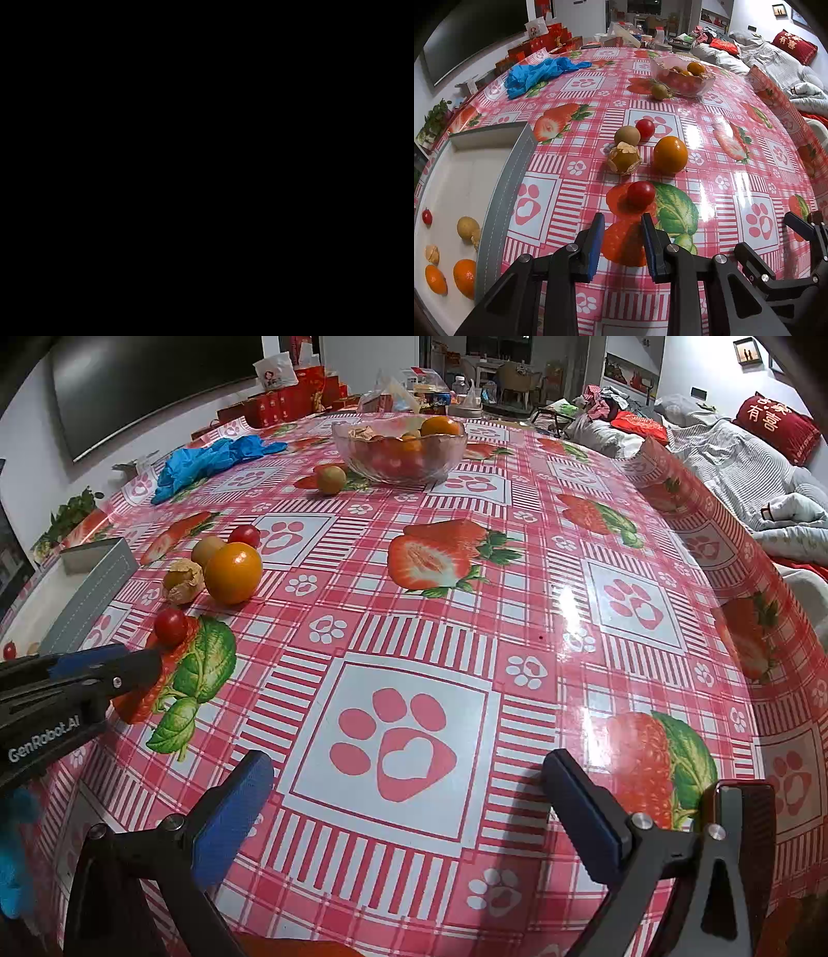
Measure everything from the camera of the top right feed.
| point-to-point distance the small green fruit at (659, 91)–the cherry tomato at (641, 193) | 0.174 meters. |
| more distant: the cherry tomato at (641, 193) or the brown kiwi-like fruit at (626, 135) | The brown kiwi-like fruit. |
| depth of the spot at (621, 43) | 0.530 meters. |
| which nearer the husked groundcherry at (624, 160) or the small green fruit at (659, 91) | The husked groundcherry. |
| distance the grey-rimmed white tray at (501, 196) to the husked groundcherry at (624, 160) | 0.116 meters. |
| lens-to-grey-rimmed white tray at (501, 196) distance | 0.111 meters. |
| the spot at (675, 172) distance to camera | 0.145 meters. |
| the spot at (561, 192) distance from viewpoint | 0.142 meters. |
